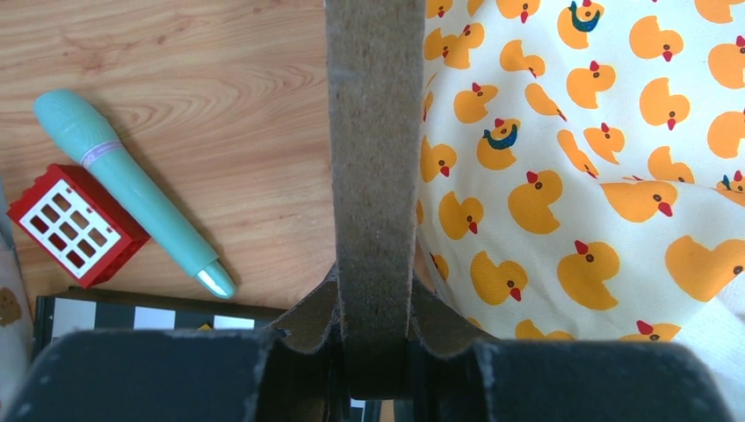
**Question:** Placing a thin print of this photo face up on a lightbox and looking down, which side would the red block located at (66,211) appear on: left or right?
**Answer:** left

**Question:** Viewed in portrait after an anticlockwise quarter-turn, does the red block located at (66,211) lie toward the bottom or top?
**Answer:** bottom

